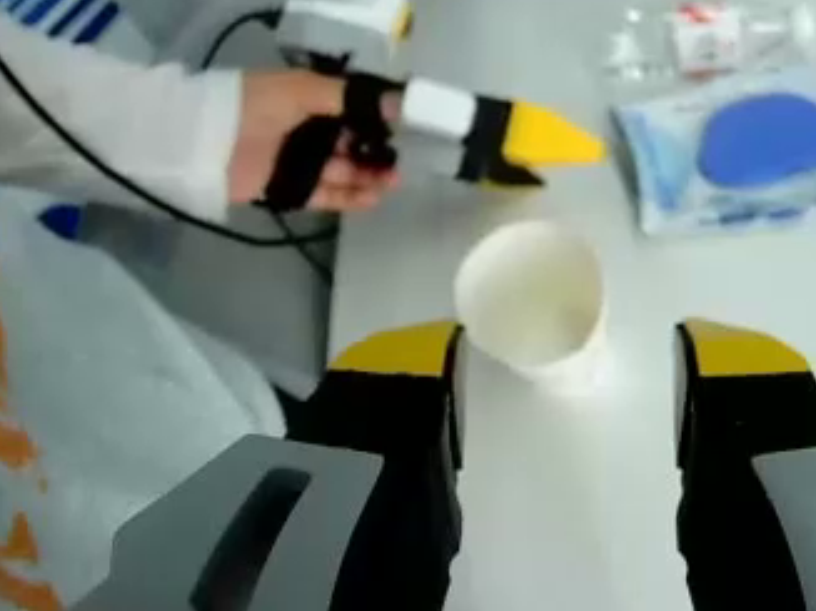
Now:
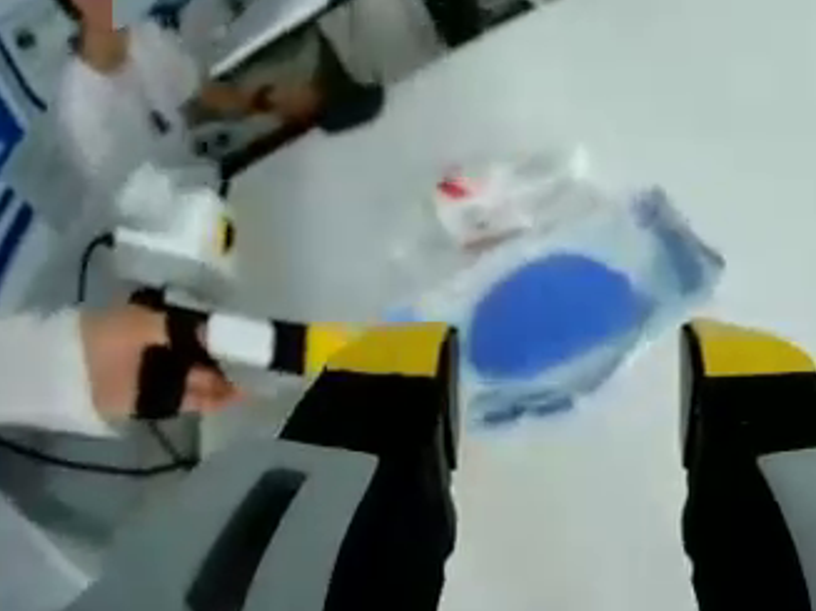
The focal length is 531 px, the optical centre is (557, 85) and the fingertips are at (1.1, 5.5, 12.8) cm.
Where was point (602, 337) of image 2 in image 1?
out of view
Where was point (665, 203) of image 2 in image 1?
out of view
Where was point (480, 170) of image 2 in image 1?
[716, 5]
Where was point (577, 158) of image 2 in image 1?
[802, 16]
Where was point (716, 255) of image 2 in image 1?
out of view
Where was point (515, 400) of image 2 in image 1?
[746, 204]
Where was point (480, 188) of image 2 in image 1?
[717, 19]
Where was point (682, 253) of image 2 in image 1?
out of view
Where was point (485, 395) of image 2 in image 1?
[717, 198]
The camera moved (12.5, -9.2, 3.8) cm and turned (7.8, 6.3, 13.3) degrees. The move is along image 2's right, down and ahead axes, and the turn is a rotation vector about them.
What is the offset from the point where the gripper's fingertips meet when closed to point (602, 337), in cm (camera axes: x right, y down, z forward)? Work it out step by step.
In image 1: out of view, so can't triangulate
Estimated depth ≈ 28.3 cm
Right of the camera ≈ 2.6 cm
Down from the camera ≈ 14.8 cm
From the fingertips = (right, down, depth) − fingertips = (2.6, 14.8, 28.3) − (1.1, 5.5, 12.8) = (1.5, 9.3, 15.5) cm
Is that point where the fingertips would close? no
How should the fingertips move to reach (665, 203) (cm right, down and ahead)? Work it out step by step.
In image 1: out of view, so can't triangulate
Estimated depth ≈ 34.1 cm
Right of the camera ≈ 7.2 cm
Down from the camera ≈ 7.9 cm
From the fingertips = (right, down, depth) − fingertips = (7.2, 7.9, 34.1) − (1.1, 5.5, 12.8) = (6.1, 2.4, 21.3) cm
Is that point where the fingertips would close? no
